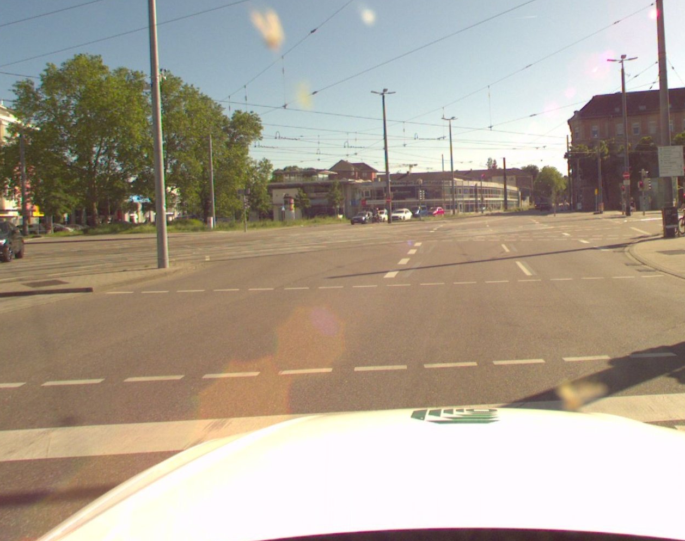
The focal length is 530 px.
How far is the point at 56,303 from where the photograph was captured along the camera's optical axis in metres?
10.7

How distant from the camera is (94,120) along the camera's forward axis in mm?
59114

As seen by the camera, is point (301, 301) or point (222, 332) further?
point (301, 301)

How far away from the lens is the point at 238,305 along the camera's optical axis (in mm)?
9434

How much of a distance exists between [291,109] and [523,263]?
11.3 metres

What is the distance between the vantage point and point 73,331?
26.4 ft

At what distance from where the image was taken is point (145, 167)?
69.7 meters

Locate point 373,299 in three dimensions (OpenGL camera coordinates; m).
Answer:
(0.62, -0.48, -9.41)

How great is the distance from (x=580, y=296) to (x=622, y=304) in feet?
3.33

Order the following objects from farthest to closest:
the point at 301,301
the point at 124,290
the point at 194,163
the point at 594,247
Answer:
the point at 194,163, the point at 594,247, the point at 124,290, the point at 301,301

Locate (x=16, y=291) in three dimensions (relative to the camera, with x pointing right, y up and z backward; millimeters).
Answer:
(-6172, -320, -11966)

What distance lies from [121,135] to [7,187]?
36.5 feet

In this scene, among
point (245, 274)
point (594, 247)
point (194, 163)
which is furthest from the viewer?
point (194, 163)

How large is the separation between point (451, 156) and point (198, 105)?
114 feet

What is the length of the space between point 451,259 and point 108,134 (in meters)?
53.2

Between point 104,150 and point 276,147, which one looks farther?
point 104,150

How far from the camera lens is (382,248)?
66.8 ft

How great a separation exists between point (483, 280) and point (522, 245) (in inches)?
363

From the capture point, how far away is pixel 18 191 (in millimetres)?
63937

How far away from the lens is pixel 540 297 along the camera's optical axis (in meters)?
8.55

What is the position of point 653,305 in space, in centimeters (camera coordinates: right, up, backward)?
(474, -57, -739)

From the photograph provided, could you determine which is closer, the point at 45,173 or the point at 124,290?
the point at 124,290

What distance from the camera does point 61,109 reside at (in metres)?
63.9
